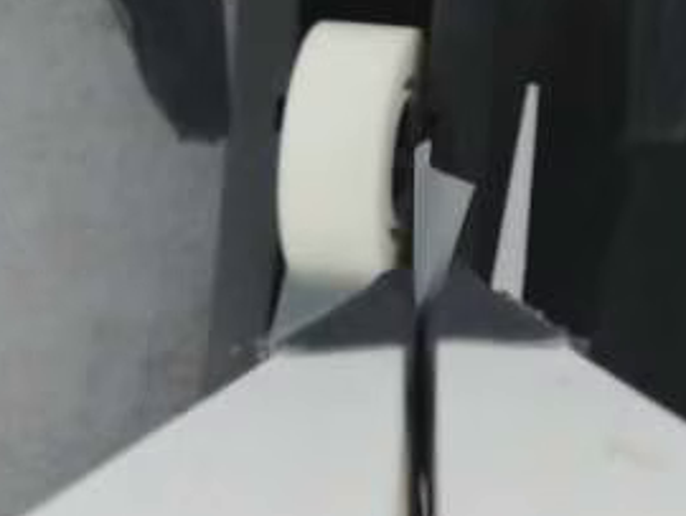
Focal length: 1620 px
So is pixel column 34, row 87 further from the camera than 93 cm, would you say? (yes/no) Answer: no
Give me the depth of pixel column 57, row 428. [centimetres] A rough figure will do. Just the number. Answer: 37
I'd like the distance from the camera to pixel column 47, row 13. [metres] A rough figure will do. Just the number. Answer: 0.39
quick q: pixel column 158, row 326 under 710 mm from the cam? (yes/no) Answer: yes
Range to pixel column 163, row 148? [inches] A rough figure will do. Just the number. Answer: 15
